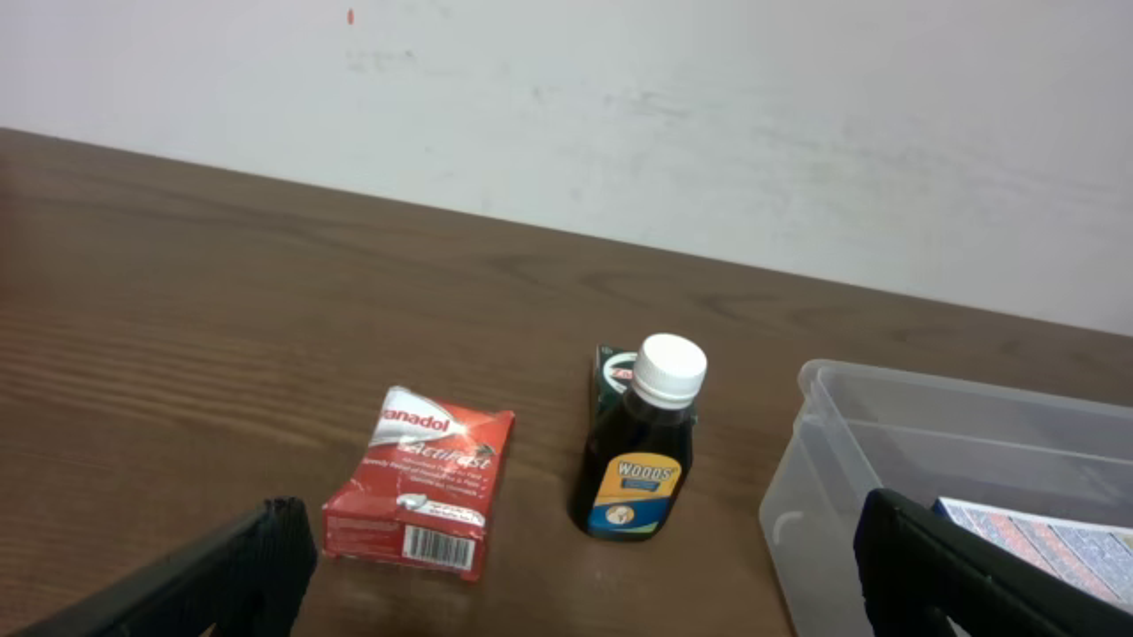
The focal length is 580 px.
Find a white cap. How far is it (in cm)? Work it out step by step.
Position in the image: (670, 365)
Opposite edges: (657, 406), (680, 337)
Size in the image = sqrt((680 - 657)^2 + (406 - 337)^2) = 73 px
True size ≈ 3.2 cm
Distance from the camera = focal length * true size / size in the image = 580 * 3.2 / 73 = 25.4 cm
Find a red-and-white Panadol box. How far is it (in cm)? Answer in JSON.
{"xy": [408, 514], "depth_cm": 24.5}
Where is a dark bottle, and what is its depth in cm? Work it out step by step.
Position in the image: (639, 443)
Opposite edges: (599, 418), (691, 462)
Size in the image = sqrt((691 - 599)^2 + (462 - 418)^2) = 102 px
True size ≈ 4.8 cm
Distance from the camera = focal length * true size / size in the image = 580 * 4.8 / 102 = 27.3 cm
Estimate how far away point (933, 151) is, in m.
0.555
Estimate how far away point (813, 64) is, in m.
0.515
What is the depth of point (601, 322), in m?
0.473
